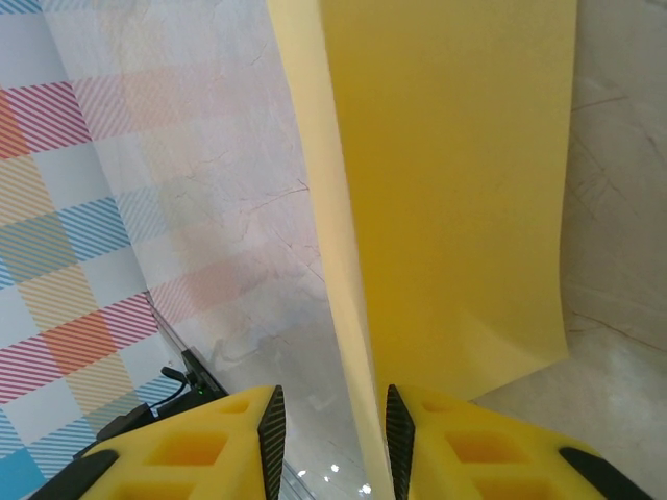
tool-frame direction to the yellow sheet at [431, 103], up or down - up
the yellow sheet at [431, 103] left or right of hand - right
